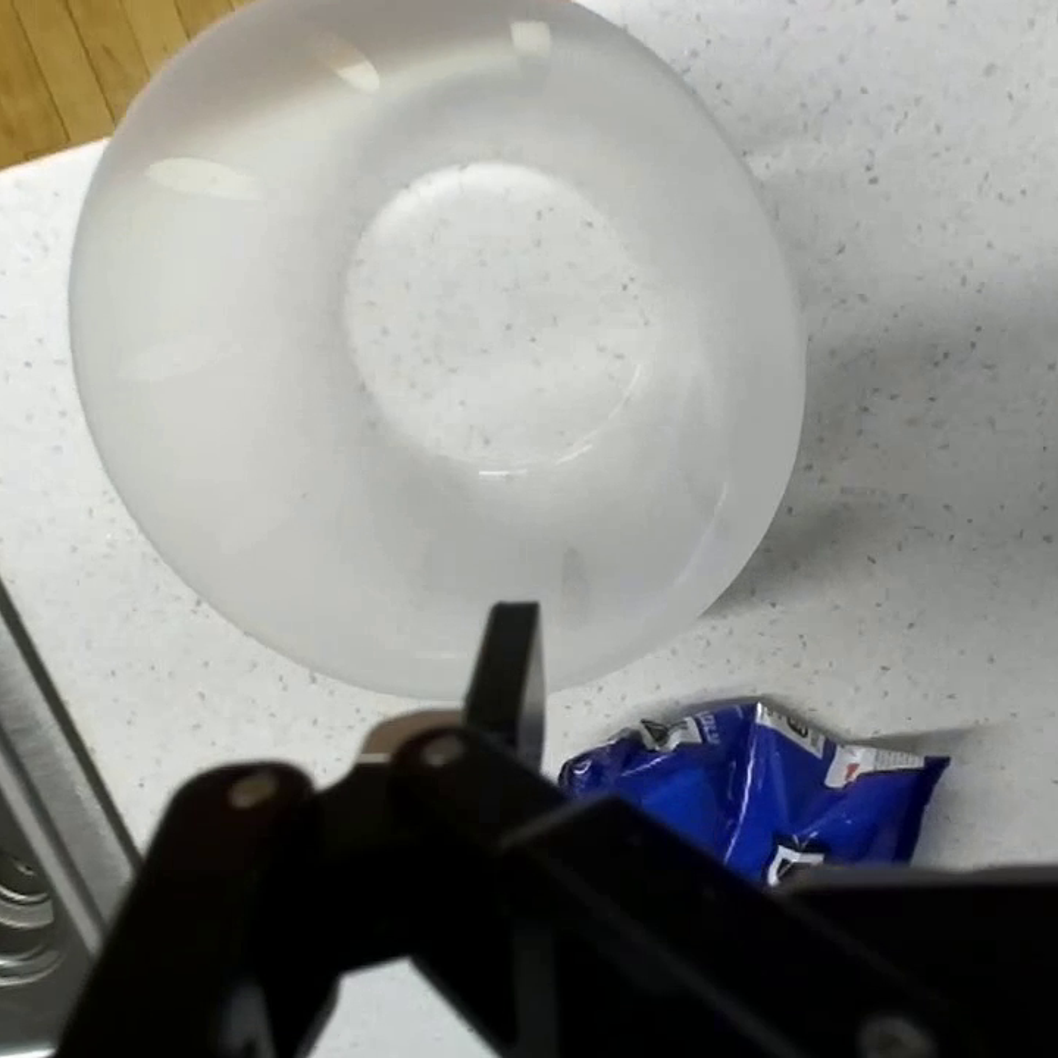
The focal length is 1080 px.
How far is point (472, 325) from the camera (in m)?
0.370
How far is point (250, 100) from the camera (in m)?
0.302
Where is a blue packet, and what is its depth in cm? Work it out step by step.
Position in the image: (786, 798)
Opposite edges: (603, 743), (916, 839)
Span in pixels = √((916 − 603)² + (839 − 743)²) = 327 px
Real span ≈ 12.1 cm
Distance from the camera = focal length × real span ÷ span in pixels = 1080 × 12.1 ÷ 327 = 40.0 cm
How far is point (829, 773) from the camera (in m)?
0.397
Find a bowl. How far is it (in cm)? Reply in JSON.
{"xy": [440, 328], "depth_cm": 37.1}
